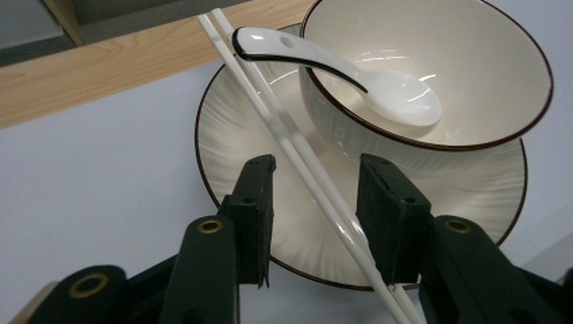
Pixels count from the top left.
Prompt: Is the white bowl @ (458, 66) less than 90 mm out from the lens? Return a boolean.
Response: False

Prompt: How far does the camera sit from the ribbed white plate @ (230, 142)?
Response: Roughly 174 mm.

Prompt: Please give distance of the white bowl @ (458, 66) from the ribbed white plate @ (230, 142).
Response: Roughly 137 mm.

